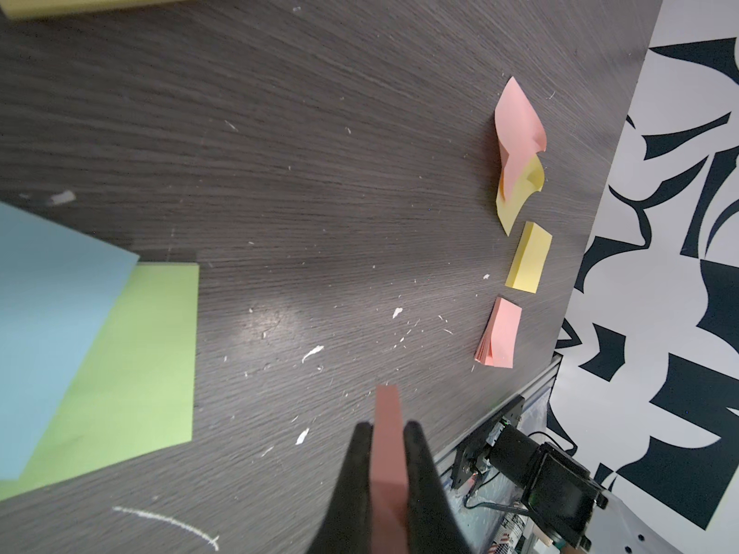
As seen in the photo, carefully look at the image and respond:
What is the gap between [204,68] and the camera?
0.387 feet

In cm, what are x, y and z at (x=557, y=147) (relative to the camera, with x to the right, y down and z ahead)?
(22.4, -14.5, 35.6)

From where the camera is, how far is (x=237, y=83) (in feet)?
0.415

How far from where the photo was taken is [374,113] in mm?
174

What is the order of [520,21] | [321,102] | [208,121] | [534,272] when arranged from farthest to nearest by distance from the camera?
[534,272] > [520,21] > [321,102] > [208,121]

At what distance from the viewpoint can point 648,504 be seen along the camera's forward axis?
608 millimetres

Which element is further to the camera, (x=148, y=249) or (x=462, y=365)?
(x=462, y=365)

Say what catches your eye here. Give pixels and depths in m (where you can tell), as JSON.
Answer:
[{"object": "small label", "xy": [513, 527], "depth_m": 0.724}, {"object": "curled pink sheet", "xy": [517, 125], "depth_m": 0.261}, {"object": "worktop", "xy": [314, 192], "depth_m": 0.165}, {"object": "yellow sheet", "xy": [513, 206], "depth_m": 0.315}, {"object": "blue page", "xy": [3, 312]}]

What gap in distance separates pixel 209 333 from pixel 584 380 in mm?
782

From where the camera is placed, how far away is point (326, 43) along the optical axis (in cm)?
14.5

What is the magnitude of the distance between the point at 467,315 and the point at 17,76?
322mm

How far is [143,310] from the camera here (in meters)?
0.125

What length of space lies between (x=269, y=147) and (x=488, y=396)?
433 millimetres

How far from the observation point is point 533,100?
0.288 meters

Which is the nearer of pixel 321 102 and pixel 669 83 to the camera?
pixel 321 102

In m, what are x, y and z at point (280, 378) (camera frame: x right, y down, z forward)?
(-0.052, 0.056, 0.187)

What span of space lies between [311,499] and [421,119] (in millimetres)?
269

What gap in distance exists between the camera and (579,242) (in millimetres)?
539
